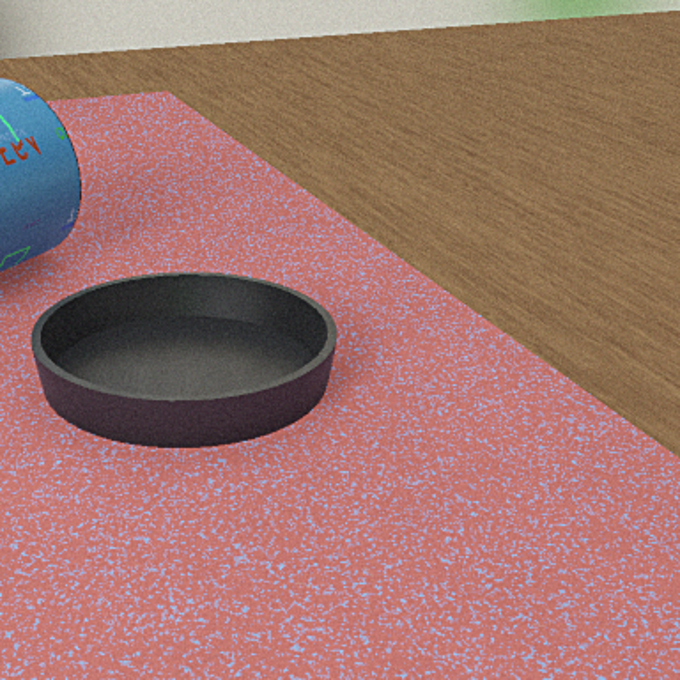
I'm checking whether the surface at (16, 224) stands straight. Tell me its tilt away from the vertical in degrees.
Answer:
10
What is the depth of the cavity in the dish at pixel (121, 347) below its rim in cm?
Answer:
1.6
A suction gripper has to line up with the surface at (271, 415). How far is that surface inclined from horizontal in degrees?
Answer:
81
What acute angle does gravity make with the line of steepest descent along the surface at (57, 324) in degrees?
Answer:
9
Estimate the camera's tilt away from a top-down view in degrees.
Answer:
65
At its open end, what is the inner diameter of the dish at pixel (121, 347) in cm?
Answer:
9.4
